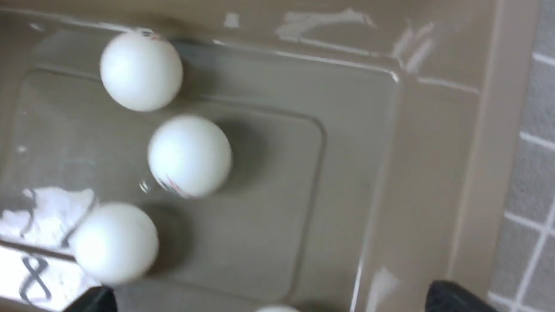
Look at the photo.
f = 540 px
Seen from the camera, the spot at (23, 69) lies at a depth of thirty-one centimetres.
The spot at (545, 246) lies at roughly twenty-seven centimetres from the camera.
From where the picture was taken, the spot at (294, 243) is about twenty-eight centimetres away.
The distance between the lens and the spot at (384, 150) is twenty-eight centimetres.
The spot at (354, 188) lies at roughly twenty-eight centimetres from the camera.
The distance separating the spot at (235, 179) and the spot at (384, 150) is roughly eight centimetres.
